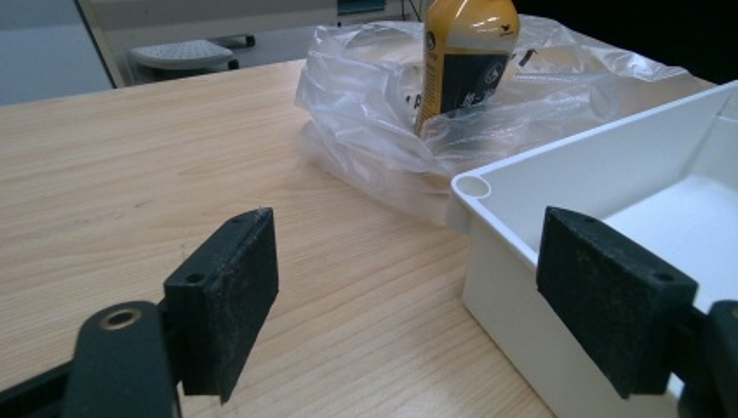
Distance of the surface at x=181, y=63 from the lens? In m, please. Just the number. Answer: 1.62
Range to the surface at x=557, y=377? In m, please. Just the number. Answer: 0.17
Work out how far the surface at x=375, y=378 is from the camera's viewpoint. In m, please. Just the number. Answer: 0.19
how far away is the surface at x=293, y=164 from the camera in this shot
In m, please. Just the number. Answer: 0.32
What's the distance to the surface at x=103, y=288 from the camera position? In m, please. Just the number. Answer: 0.22
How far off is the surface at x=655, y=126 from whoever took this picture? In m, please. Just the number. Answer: 0.25
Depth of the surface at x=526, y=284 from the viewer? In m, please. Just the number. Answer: 0.16
